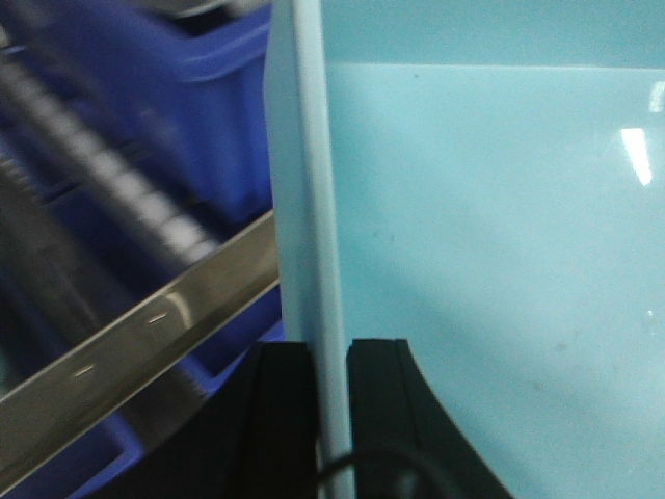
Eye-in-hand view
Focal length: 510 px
Report the depth difference of the surface at (45, 140) with respect to the surface at (466, 166).

330mm

how far away is the surface at (607, 269) from the camera in this shot

196mm

If I'm looking through this camera, how far away is the surface at (632, 411)?

188mm

does the surface at (374, 371) sit closer to the lens than the surface at (97, 143) does
Answer yes or no.

yes

